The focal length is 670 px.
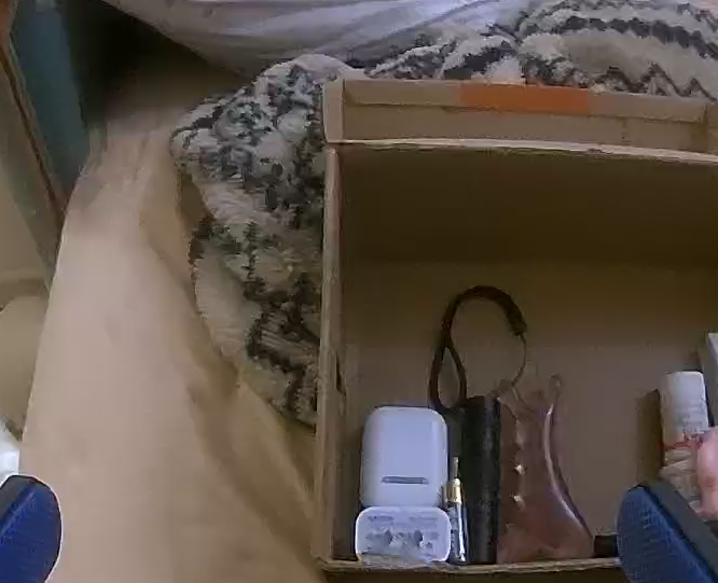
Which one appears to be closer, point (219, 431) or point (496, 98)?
point (219, 431)

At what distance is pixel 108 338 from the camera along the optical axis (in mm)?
412

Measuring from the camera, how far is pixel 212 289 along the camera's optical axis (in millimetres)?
399

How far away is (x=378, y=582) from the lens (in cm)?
29.3

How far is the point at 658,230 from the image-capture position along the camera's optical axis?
0.35 metres

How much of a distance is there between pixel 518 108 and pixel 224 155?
21.3cm

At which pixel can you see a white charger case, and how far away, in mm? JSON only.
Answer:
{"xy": [403, 453], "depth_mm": 317}

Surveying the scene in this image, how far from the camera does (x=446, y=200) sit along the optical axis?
0.33 meters

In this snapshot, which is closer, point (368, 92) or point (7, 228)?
point (368, 92)

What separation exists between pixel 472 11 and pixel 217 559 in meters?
0.58

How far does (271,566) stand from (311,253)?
0.572 ft

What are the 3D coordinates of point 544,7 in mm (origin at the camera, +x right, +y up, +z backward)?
(182, 275, -587)

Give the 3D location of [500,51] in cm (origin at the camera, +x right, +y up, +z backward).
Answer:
(11.9, 20.0, -52.0)

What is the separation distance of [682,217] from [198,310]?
0.30 m

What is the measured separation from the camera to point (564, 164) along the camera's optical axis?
11.95 inches

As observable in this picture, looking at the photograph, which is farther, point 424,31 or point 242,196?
point 424,31

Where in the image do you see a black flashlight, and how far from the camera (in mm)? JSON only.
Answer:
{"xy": [482, 469], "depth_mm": 316}

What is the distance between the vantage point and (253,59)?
606mm

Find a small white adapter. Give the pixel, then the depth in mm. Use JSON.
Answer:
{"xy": [401, 533], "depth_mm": 277}

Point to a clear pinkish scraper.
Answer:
(536, 480)

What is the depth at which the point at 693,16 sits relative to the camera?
1.731ft
